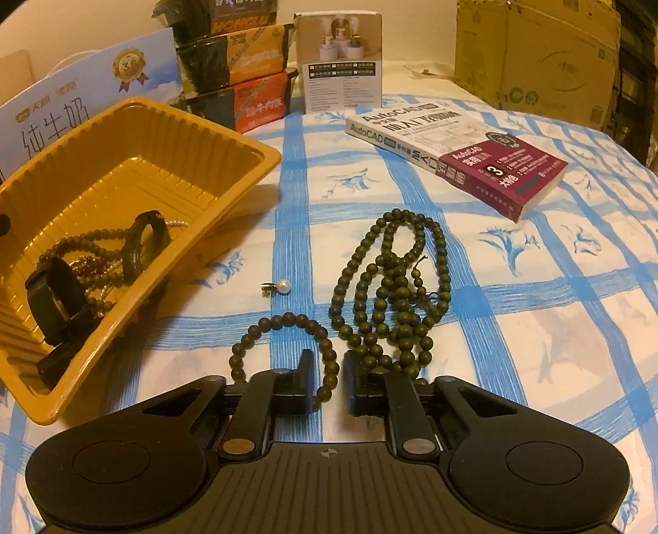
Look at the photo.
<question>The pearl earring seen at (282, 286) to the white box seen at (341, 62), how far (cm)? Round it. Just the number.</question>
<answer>41</answer>
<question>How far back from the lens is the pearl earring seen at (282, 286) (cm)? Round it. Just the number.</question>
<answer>20</answer>
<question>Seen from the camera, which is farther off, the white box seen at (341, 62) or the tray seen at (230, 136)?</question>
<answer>white box</answer>
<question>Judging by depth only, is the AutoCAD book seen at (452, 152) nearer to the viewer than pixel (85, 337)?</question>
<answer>No.</answer>
